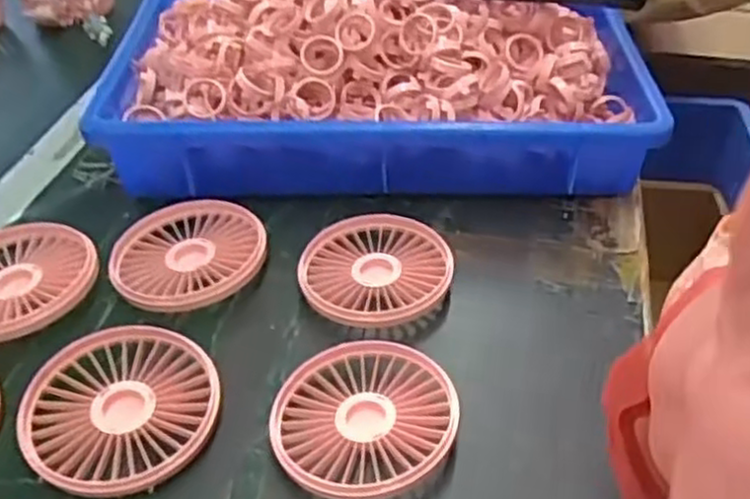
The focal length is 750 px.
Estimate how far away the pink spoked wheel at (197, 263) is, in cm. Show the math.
Opposite edges: (109, 281), (265, 230)
Real span: about 9.7 cm
Apparent span = sqrt((265 - 109)^2 + (281 - 230)^2) = 164 px
Depth = focal length * real span / apparent span = 750 * 9.7 / 164 = 44.4 cm
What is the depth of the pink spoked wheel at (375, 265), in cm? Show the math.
Opposite edges: (296, 270), (454, 270)
Real span: about 9.2 cm
Apparent span = 454 - 296 = 158 px
Depth = focal length * real span / apparent span = 750 * 9.2 / 158 = 43.7 cm
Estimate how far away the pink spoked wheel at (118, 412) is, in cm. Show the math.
Opposite edges: (17, 412), (219, 412)
Real span: about 9.6 cm
Apparent span = 219 - 17 = 202 px
Depth = focal length * real span / apparent span = 750 * 9.6 / 202 = 35.6 cm
